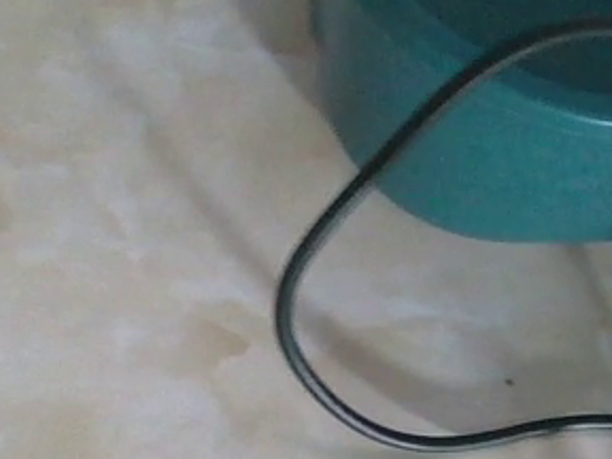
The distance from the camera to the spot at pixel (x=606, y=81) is 0.22 m.
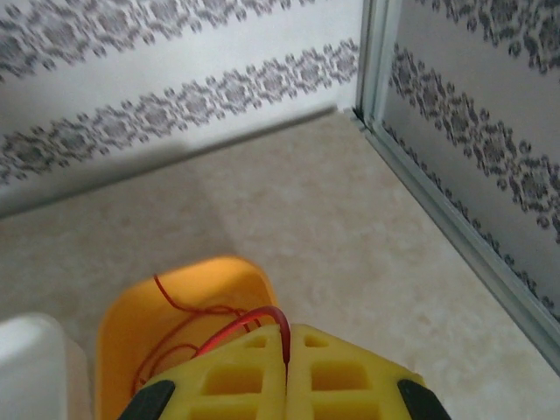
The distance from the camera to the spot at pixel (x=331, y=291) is 0.38 m.
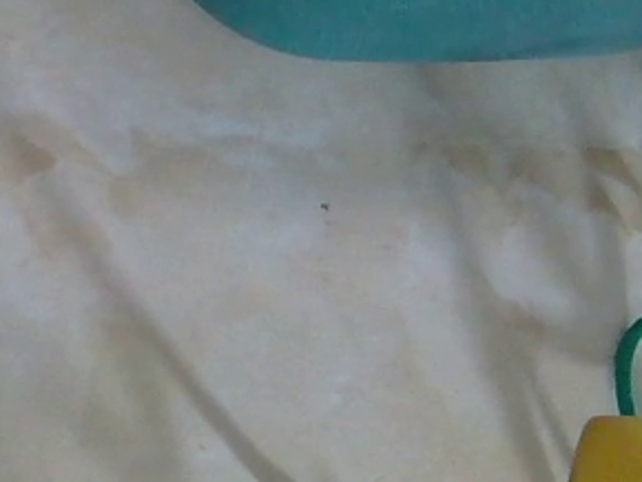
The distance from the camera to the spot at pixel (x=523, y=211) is 0.20 m.
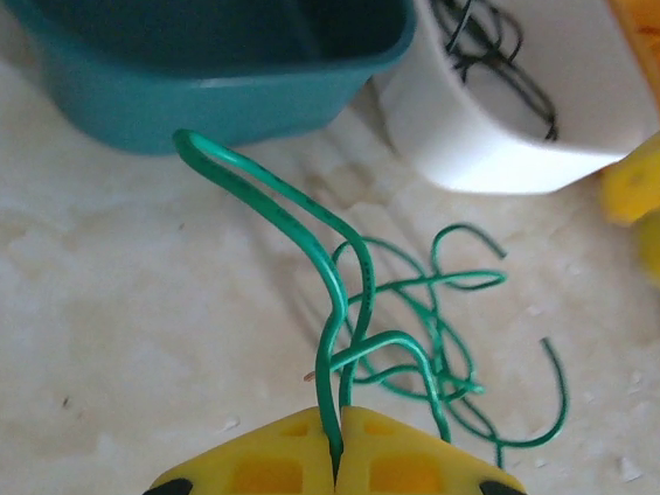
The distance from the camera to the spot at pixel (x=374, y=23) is 0.23 m.
